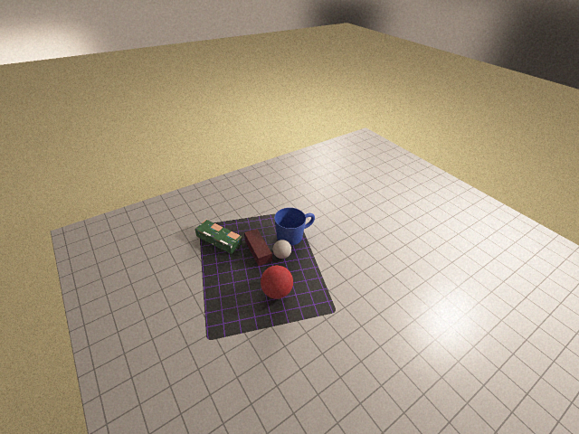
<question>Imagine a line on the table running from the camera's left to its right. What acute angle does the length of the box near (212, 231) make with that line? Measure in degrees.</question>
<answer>31</answer>
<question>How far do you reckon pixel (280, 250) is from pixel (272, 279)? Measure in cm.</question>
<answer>10.6</answer>
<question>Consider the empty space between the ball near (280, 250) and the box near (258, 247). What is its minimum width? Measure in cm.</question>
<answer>0.7</answer>
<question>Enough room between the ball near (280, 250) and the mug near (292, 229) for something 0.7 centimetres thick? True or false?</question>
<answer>true</answer>
